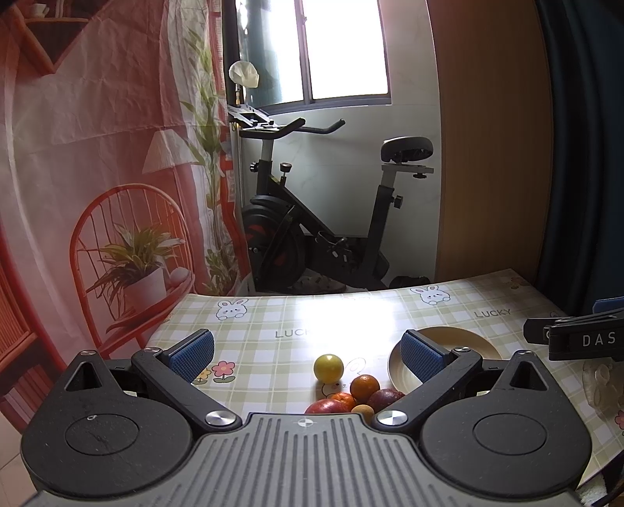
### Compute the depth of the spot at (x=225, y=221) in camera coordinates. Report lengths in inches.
About 48.9 inches.

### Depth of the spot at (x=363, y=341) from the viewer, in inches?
About 19.9 inches.

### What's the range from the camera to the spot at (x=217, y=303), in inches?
About 26.6 inches.

